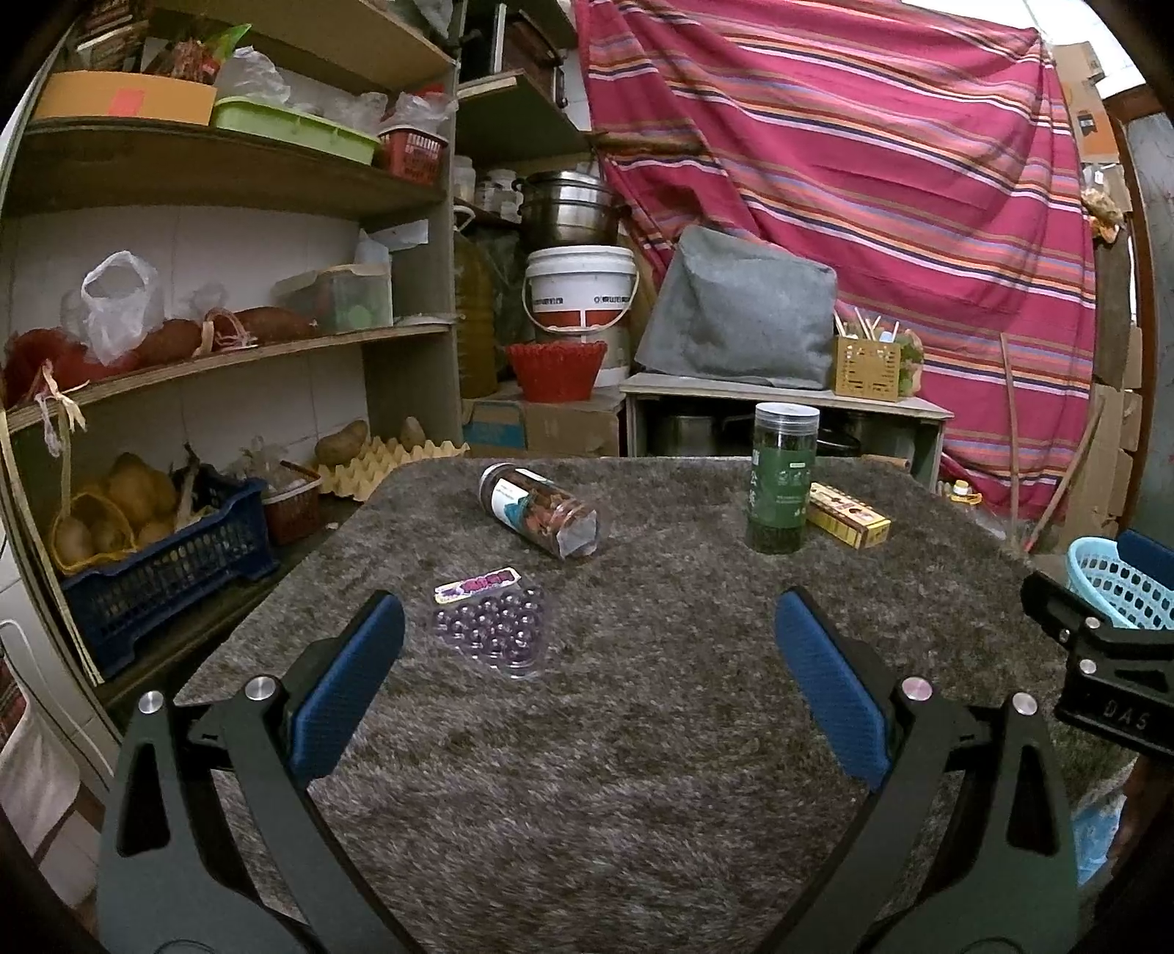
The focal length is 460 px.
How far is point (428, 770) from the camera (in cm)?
17.9
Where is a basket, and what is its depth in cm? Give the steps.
Pixel: (556, 372)
Edges: (517, 374), (599, 369)
Size in the image = √((599 - 517)² + (374 - 369)²) = 82 px
Real size ≈ 18.2 cm
Distance = focal length × real size / size in the image = 460 × 18.2 / 82 = 102.1 cm
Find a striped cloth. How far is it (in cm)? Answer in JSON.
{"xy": [894, 144], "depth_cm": 83.7}
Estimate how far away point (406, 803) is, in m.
0.16
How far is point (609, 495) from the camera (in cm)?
52.0
